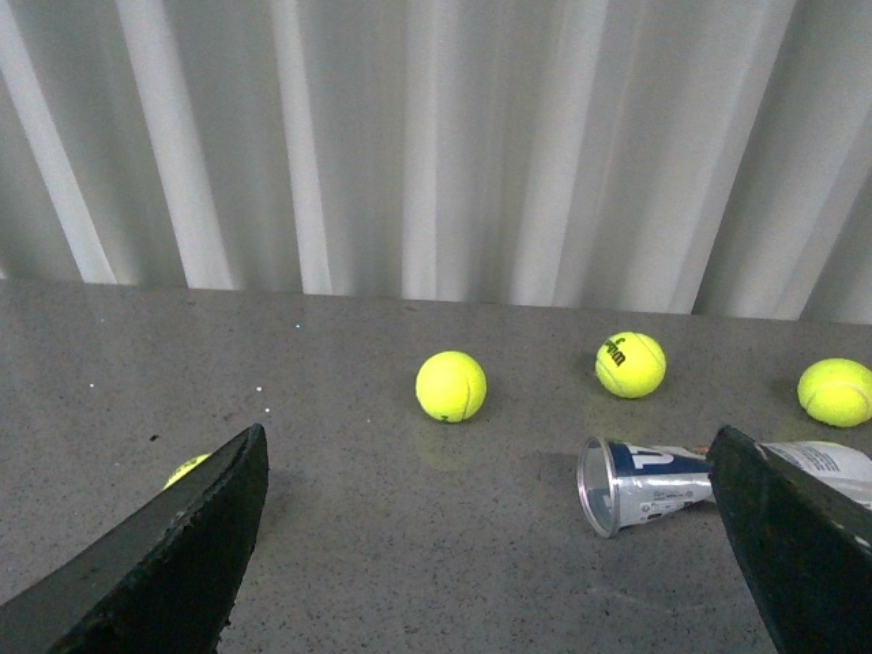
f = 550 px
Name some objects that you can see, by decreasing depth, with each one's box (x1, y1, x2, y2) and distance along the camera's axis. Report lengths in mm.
- yellow tennis ball: [595, 332, 666, 399]; 541 mm
- yellow tennis ball: [797, 358, 872, 428]; 533 mm
- yellow tennis ball: [416, 352, 486, 422]; 498 mm

